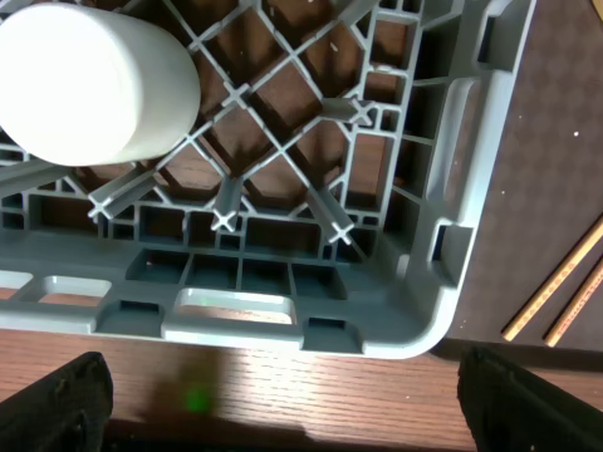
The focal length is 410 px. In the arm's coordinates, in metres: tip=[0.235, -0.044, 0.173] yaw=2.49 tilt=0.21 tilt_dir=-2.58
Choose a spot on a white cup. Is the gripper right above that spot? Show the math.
White cup: at (92, 80)
Going straight down, the gripper lands at: (260, 210)
Offset right in the image ≈ -0.062 m
Offset up in the image ≈ 0.068 m
Image right, in the arm's axes = (cos(yaw), sin(yaw)) = (cos(2.49), sin(2.49)) = (-0.795, 0.606)
Image up, in the arm's axes = (-sin(yaw), cos(yaw)) = (-0.606, -0.795)
Move = offset right * image right + offset up * image up = -0.062 * (-0.795, 0.606) + 0.068 * (-0.606, -0.795) = (0.008, -0.092) m
Goal = tip + move = (0.235, -0.044) + (0.008, -0.092) = (0.243, -0.136) m
Distance to move = sqrt(0.008^2 + (-0.092)^2) = 0.092 m
Lined up (within 0.02 m)? 0.092 >= 0.02, so no
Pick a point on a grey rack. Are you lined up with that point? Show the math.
Grey rack: at (362, 293)
Going straight down, the gripper lands at: (260, 210)
Offset right in the image ≈ 0.058 m
Offset up in the image ≈ -0.041 m
Image right, in the arm's axes = (cos(yaw), sin(yaw)) = (cos(2.49), sin(2.49)) = (-0.795, 0.606)
Image up, in the arm's axes = (-sin(yaw), cos(yaw)) = (-0.606, -0.795)
Move = offset right * image right + offset up * image up = 0.058 * (-0.795, 0.606) + (-0.041) * (-0.606, -0.795) = (-0.021, 0.068) m
Goal = tip + move = (0.235, -0.044) + (-0.021, 0.068) = (0.214, 0.024) m
Distance to move = sqrt((-0.021)^2 + 0.068^2) = 0.071 m
Lined up (within 0.02 m)? 0.071 >= 0.02, so no
